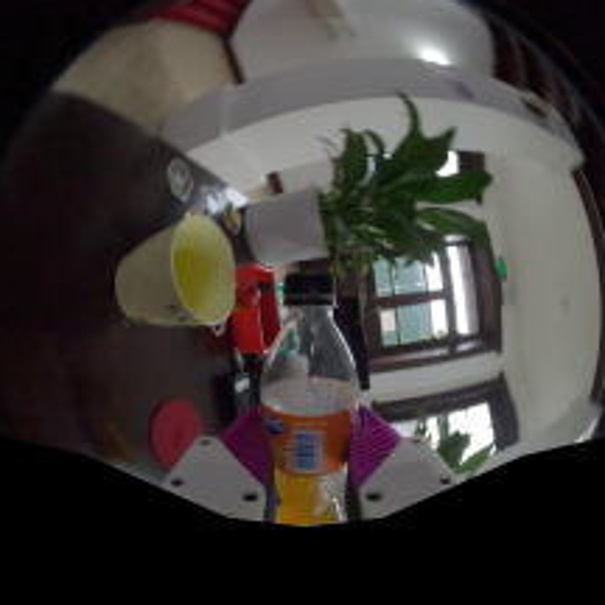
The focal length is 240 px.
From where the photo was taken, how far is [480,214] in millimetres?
2867

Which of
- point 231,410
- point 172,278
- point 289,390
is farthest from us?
point 231,410

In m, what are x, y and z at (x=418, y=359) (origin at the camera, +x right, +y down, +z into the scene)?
(1.626, 0.804, 3.094)

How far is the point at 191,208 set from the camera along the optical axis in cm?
31.5

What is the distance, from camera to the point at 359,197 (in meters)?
0.413

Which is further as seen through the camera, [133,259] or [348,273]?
[348,273]

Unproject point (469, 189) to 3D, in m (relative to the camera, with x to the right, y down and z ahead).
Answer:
(0.330, -0.227, 0.361)

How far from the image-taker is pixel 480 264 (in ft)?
10.069

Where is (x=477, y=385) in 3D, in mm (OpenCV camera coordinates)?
(2621, 1240, 2804)

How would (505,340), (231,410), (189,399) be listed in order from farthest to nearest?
(505,340), (231,410), (189,399)

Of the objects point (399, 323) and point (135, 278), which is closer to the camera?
point (135, 278)

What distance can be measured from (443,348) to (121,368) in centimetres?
382.0

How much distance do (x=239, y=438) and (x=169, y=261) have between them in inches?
4.84

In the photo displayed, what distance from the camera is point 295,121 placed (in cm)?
90.9

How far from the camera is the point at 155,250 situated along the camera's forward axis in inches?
6.23

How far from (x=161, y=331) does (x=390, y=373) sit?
3421 millimetres

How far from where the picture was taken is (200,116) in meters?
0.917

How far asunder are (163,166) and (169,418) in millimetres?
311

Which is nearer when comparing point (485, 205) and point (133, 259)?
point (133, 259)

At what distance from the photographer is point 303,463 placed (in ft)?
0.317

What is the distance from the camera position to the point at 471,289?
3207mm

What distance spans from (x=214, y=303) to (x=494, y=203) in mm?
4311

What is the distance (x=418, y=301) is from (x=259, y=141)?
320.7 cm
